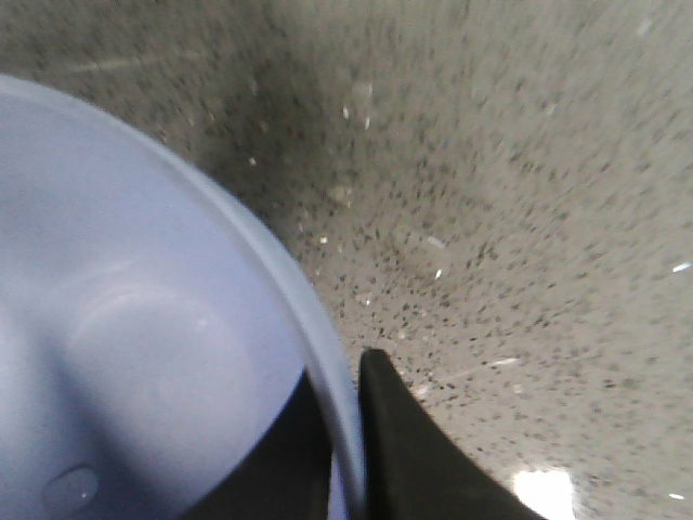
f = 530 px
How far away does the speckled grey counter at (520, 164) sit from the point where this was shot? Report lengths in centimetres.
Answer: 20.9
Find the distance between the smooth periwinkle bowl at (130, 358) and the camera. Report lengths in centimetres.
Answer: 15.7
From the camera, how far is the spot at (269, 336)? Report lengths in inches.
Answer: 5.8
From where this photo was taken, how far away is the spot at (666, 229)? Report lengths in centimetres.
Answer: 20.4
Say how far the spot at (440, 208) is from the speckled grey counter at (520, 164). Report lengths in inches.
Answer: 1.4
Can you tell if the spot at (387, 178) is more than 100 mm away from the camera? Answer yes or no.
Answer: Yes
